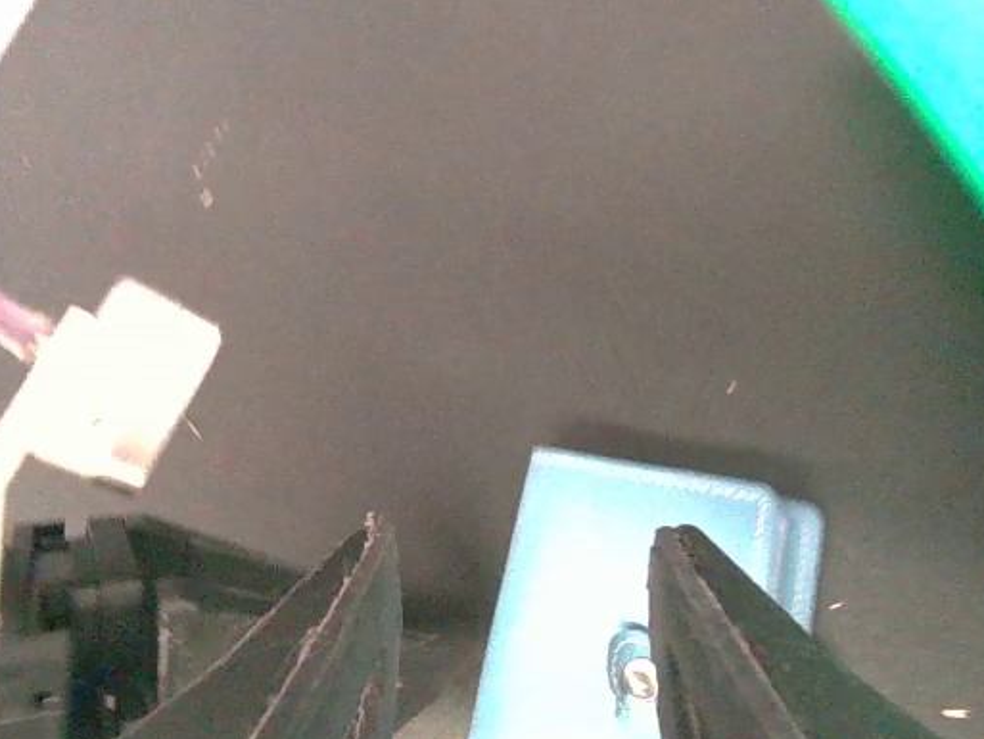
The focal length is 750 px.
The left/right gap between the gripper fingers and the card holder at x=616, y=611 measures 1.0 in to the right.
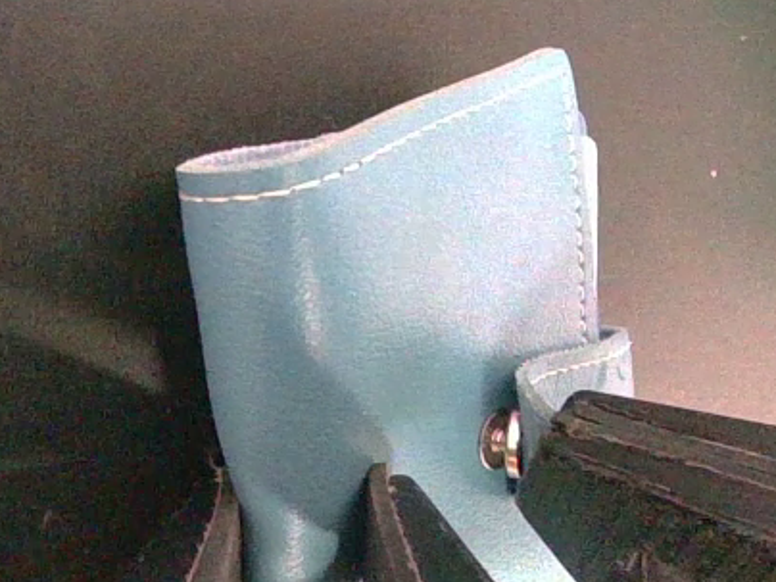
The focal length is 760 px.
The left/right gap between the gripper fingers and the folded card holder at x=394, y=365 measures 0.4 in to the right.
